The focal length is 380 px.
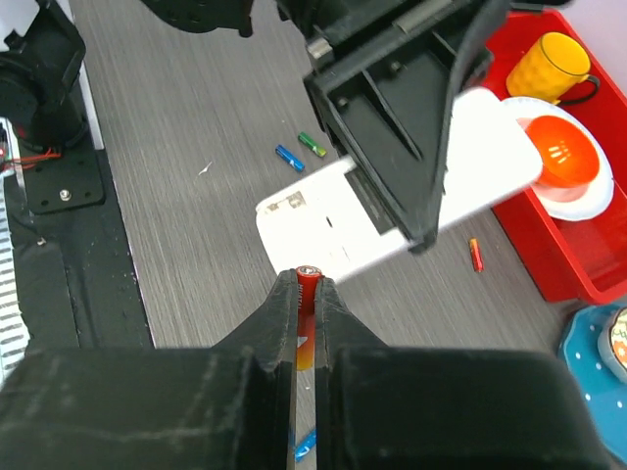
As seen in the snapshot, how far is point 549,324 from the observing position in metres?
0.485

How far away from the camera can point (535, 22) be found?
61.7 cm

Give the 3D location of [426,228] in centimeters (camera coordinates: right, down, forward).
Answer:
(4.7, -0.3, 16.1)

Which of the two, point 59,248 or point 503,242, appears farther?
point 503,242

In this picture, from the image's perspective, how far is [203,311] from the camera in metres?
0.390

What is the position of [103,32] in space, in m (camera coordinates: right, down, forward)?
(-0.273, -0.260, 0.489)

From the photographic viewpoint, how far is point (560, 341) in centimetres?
47.9

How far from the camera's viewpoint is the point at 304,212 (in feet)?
0.595

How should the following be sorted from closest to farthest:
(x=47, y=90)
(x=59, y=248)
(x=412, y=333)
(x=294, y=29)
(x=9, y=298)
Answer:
1. (x=47, y=90)
2. (x=9, y=298)
3. (x=59, y=248)
4. (x=412, y=333)
5. (x=294, y=29)

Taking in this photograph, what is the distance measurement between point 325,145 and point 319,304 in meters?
0.420

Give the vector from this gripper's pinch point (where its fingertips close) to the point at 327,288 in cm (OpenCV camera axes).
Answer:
(0.7, -0.1, -2.7)

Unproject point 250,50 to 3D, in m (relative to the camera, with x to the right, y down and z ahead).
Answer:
(-0.091, -0.259, 0.536)

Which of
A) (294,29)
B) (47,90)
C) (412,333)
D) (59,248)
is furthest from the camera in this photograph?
(294,29)

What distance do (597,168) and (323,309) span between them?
22.56 inches

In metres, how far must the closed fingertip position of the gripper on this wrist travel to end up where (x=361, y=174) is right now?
0.060

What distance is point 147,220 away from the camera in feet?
1.352

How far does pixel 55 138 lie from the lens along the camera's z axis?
1.283 feet

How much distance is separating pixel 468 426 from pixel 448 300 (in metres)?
0.462

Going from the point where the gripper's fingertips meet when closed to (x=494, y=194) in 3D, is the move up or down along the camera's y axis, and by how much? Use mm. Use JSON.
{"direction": "up", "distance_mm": 35}

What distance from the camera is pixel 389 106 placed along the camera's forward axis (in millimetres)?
170

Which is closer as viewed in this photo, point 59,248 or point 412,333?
point 59,248

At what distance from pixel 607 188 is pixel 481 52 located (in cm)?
46.5

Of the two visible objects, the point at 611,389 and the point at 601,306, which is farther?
the point at 601,306

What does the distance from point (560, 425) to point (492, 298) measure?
496mm

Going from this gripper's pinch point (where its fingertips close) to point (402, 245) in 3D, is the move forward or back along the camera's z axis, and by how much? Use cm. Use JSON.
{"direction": "forward", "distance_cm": 1.9}

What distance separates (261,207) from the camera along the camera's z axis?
189 mm

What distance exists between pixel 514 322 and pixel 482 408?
509 mm
